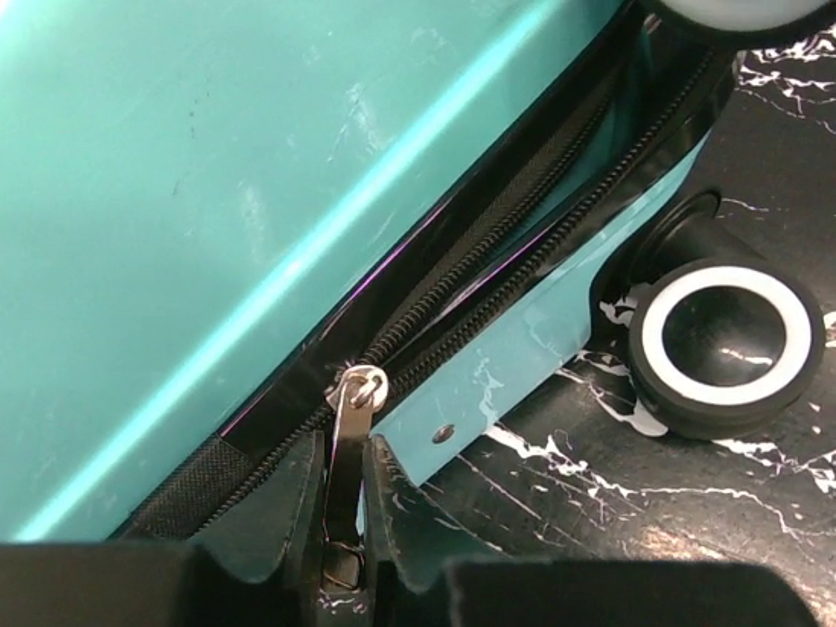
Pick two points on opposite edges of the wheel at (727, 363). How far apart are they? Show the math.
Physical span ≈ 5.9 cm
Edges: (727, 259), (727, 437)
Span in the image = 437 - 259 = 178 px
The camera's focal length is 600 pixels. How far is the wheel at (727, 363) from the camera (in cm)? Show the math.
Depth = focal length * physical span / span in the image = 600 * 5.9 / 178 = 19.9 cm
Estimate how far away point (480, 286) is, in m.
0.154
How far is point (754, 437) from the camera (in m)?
0.215
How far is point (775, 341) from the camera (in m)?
0.180
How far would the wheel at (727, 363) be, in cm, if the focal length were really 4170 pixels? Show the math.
Depth = focal length * physical span / span in the image = 4170 * 5.9 / 178 = 138.2 cm
